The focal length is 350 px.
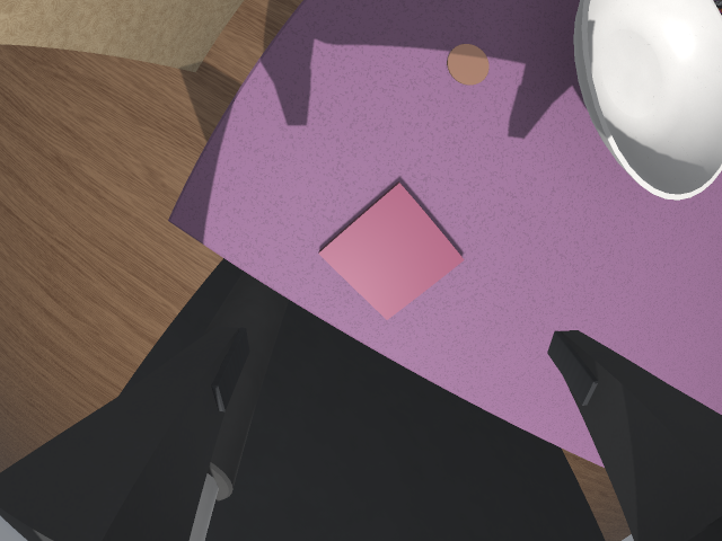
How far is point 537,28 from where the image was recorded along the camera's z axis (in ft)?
0.441

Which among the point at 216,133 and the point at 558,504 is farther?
the point at 558,504

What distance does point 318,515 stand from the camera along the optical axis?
1.219ft

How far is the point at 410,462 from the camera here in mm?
560

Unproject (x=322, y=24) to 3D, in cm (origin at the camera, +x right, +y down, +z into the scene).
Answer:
(-1.8, -11.4, 13.6)

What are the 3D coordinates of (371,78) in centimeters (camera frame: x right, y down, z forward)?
(0.5, -8.9, 14.8)

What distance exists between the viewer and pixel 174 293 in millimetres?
970

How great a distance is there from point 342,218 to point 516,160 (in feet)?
0.310

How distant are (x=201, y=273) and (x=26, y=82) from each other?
91.7cm

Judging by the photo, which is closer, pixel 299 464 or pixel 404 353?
pixel 404 353

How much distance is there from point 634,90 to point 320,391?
0.582 m

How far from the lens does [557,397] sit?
0.772 feet

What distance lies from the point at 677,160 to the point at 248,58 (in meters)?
0.857

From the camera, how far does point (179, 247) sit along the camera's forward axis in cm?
91.1

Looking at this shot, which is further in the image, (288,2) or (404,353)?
(288,2)

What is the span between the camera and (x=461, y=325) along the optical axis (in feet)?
0.667

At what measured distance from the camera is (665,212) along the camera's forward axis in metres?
0.174
